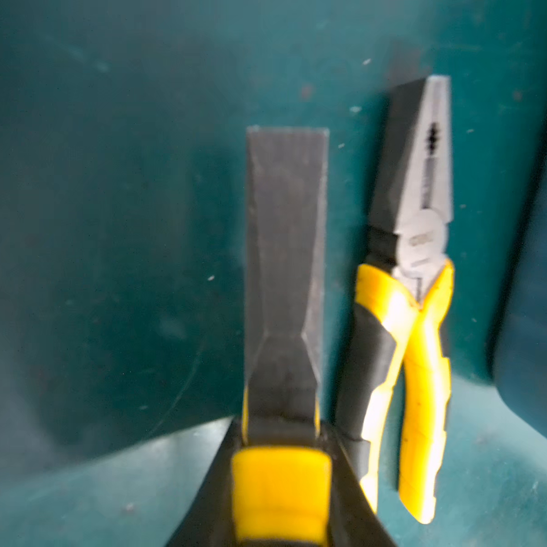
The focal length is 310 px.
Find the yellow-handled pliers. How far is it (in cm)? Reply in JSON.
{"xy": [407, 270], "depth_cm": 9.7}
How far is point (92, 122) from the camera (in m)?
0.07
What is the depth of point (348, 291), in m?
0.11
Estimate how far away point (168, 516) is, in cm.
10.3
